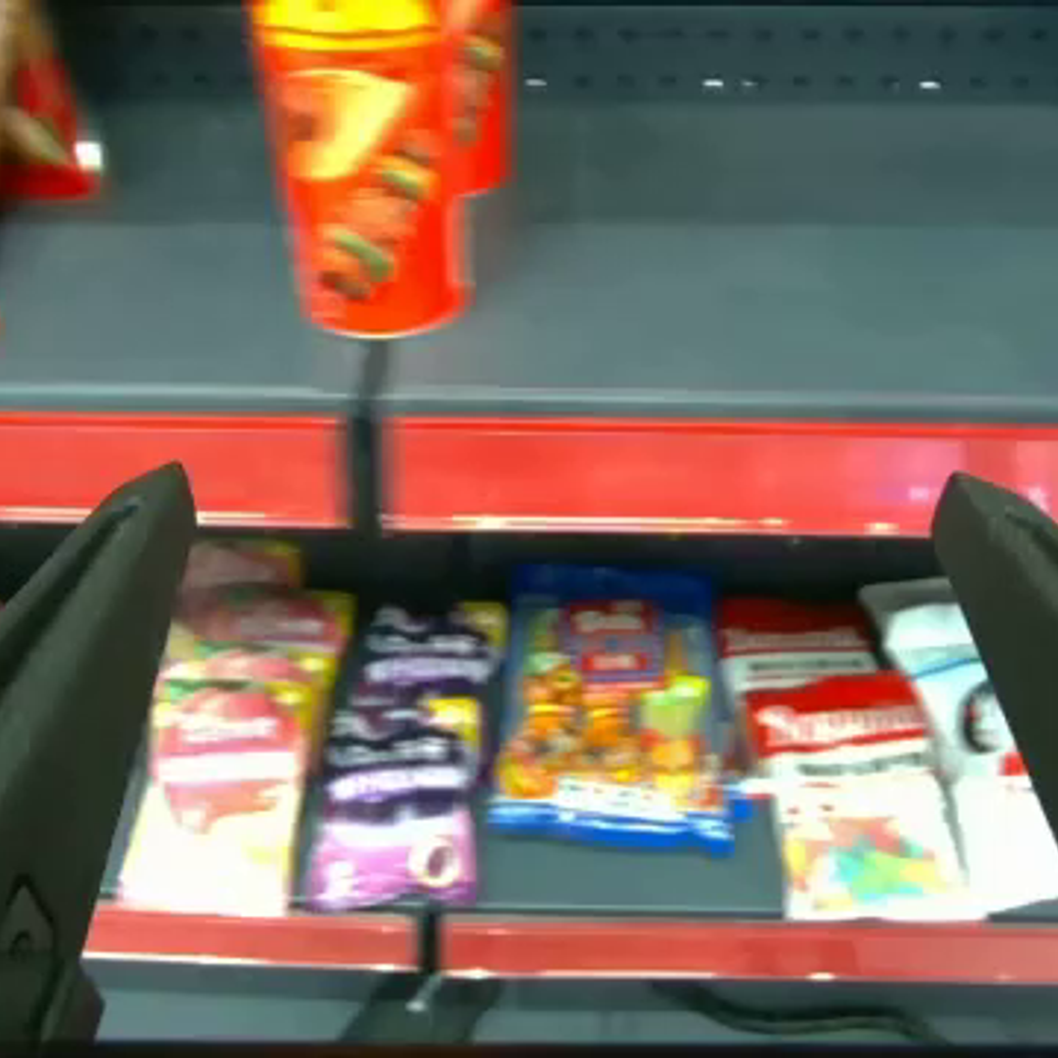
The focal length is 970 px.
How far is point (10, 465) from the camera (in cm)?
36.1
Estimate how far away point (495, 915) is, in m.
0.643
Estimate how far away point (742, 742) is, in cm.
70.9
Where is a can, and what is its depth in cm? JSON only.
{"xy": [345, 54], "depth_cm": 30.7}
